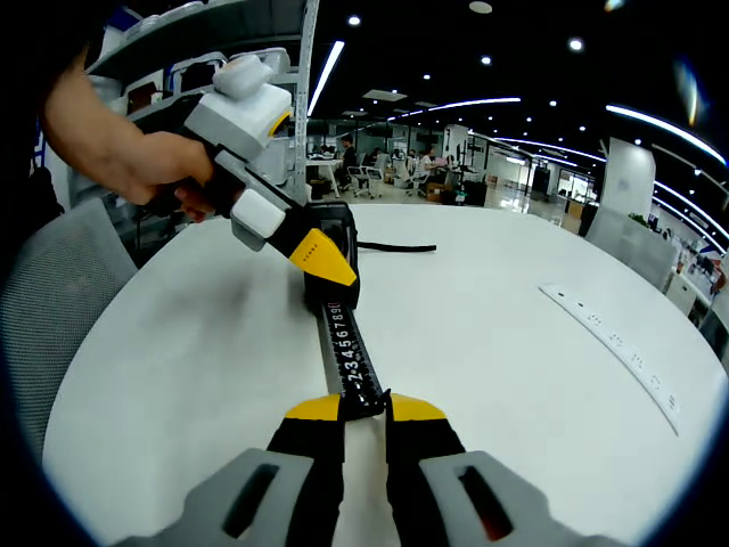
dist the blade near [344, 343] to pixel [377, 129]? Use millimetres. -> ~6444 millimetres
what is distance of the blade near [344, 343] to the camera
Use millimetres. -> ~152 millimetres
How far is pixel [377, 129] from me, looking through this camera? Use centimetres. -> ~526.5 centimetres
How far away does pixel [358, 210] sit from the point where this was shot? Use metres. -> ~0.524 metres
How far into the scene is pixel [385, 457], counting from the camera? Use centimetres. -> ~10.1 centimetres
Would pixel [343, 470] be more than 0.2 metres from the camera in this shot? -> no
